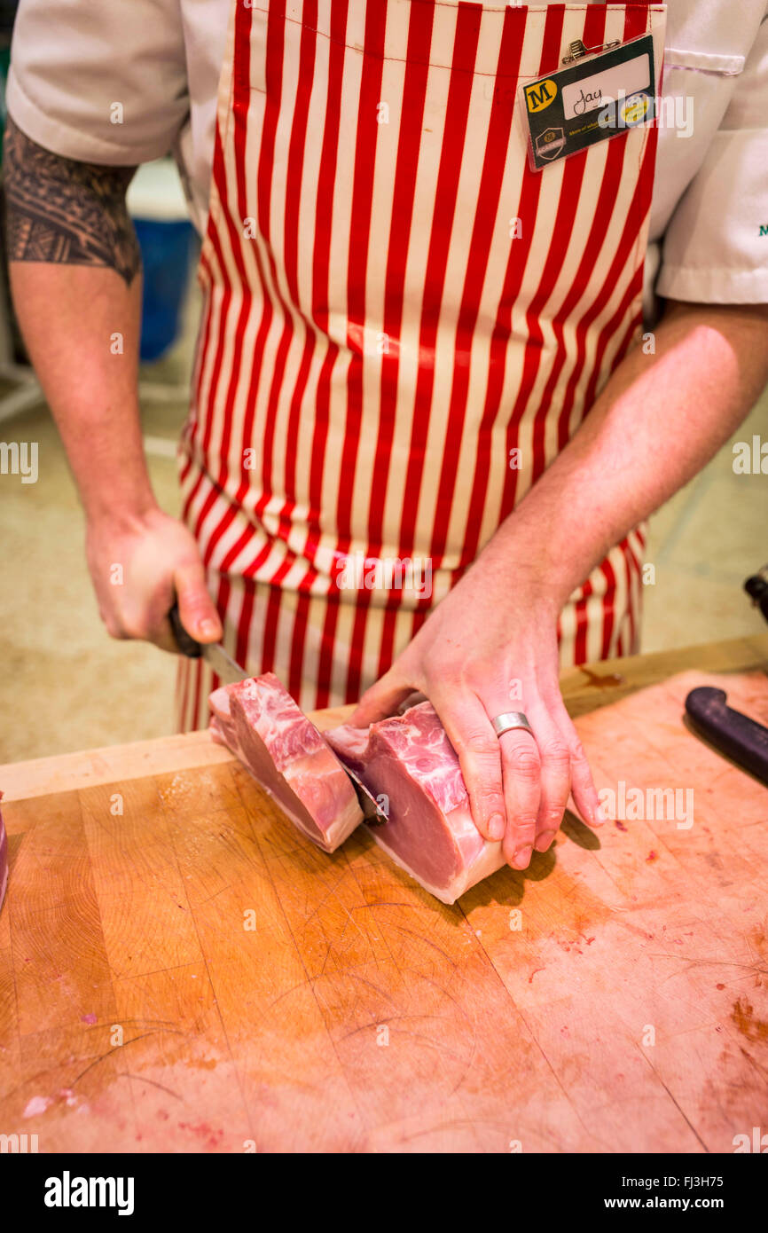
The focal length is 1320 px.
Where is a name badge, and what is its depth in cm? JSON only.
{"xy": [590, 101], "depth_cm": 69.0}
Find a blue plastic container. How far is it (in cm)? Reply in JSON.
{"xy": [163, 280], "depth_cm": 197.7}
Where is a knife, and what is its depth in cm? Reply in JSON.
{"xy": [237, 675], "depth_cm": 79.0}
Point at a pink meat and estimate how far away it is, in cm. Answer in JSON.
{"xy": [420, 800], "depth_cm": 68.4}
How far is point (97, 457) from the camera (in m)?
0.855
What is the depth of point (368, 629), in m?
0.834
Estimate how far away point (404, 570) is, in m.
0.817
